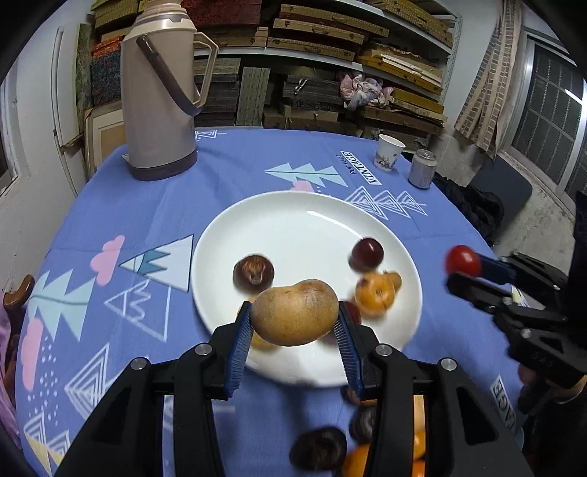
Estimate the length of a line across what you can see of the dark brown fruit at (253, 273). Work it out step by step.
Physical span ≈ 4.5 cm
Edges: (234, 285), (272, 263)
Apparent span = √((272 - 234)² + (285 - 263)²) = 44 px
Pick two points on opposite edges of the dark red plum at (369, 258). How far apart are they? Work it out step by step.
Physical span ≈ 3.8 cm
Edges: (353, 247), (379, 265)
Apparent span = √((379 - 353)² + (265 - 247)²) = 32 px
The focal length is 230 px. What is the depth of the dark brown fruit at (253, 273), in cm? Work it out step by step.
Depth = focal length · physical span / apparent span = 230 · 4.5 / 44 = 23.5 cm
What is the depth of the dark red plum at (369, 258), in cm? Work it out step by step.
Depth = focal length · physical span / apparent span = 230 · 3.8 / 32 = 27.3 cm
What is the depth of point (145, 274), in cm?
22.9
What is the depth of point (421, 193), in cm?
49.0
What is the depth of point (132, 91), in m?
0.24
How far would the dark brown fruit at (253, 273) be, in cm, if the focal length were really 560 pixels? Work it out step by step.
Depth = focal length · physical span / apparent span = 560 · 4.5 / 44 = 57.3 cm
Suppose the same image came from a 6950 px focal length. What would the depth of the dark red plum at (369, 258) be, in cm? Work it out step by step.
Depth = focal length · physical span / apparent span = 6950 · 3.8 / 32 = 825.3 cm
